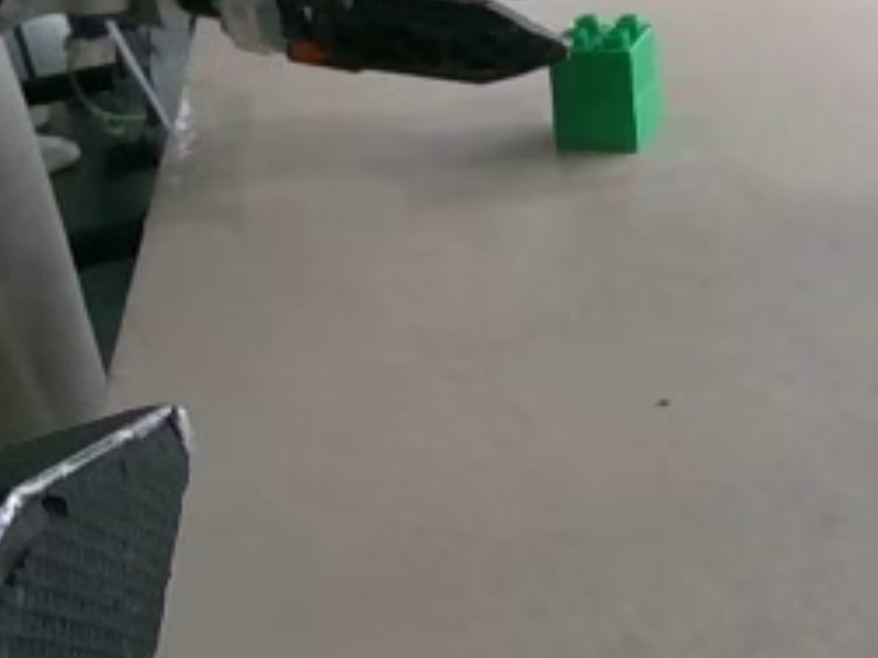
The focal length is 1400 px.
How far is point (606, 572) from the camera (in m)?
0.287
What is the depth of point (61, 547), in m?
0.080
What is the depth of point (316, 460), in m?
0.333
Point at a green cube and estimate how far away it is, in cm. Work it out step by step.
Location: (606, 82)
Endpoints: (605, 29), (605, 152)
Span in the image = 152 - 29 = 123 px
Real span ≈ 4.3 cm
Depth = focal length × real span / span in the image = 1400 × 4.3 / 123 = 48.9 cm
